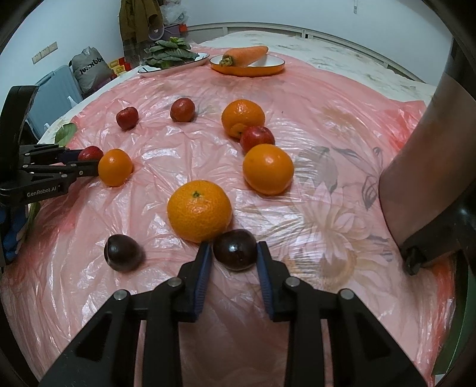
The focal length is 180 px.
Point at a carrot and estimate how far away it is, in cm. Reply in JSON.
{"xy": [235, 57], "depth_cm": 28.0}
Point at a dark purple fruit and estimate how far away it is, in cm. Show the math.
Location: (235, 249)
Edges: (213, 253), (256, 247)
Size in pixels = √((256 - 213)² + (253 - 247)²) = 43 px
Actual size ≈ 2.6 cm
Depth = focal length × actual size / size in pixels = 180 × 2.6 / 43 = 10.9 cm
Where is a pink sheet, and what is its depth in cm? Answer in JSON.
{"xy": [341, 132], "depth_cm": 18.9}
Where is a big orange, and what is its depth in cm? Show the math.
Location: (199, 208)
Edges: (172, 227), (226, 195)
Size in pixels = √((226 - 172)² + (227 - 195)²) = 63 px
Actual size ≈ 4.1 cm
Depth = focal length × actual size / size in pixels = 180 × 4.1 / 63 = 11.7 cm
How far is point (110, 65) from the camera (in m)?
1.057
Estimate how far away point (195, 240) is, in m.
0.114
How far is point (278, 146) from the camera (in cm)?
17.2
